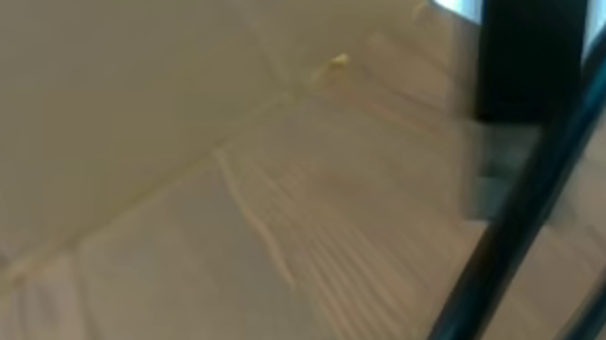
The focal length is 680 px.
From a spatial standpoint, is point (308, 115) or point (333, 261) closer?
point (333, 261)

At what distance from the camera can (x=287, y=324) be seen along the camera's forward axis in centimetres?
61.0

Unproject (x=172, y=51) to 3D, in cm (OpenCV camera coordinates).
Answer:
(-14.3, -13.5, 82.3)

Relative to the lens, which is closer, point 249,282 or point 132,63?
point 249,282

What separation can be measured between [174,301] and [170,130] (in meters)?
0.242

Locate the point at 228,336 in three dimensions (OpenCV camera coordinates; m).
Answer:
(-0.064, 0.152, 0.634)

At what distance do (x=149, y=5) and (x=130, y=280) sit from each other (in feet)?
0.980

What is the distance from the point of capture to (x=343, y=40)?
34.93 inches

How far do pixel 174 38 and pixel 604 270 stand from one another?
54.4cm

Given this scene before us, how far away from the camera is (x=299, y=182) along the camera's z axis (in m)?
0.750

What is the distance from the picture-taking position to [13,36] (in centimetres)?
76.1

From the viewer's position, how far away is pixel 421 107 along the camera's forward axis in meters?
0.745

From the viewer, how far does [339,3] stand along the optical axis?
86.1 centimetres

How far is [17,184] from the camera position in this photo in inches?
32.74

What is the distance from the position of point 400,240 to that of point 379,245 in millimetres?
21

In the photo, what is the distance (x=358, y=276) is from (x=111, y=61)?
15.17 inches

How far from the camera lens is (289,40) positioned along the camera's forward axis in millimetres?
864

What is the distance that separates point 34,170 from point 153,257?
0.580 feet

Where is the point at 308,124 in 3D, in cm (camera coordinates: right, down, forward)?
(1.0, -5.4, 82.4)

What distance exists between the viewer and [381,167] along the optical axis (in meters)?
0.705
